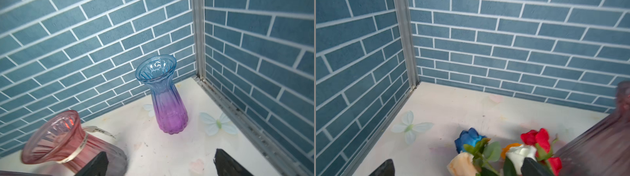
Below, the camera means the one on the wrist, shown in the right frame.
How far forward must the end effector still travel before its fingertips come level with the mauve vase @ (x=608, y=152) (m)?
Roughly 0.078 m

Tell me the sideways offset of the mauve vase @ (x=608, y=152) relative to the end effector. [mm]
243 mm right

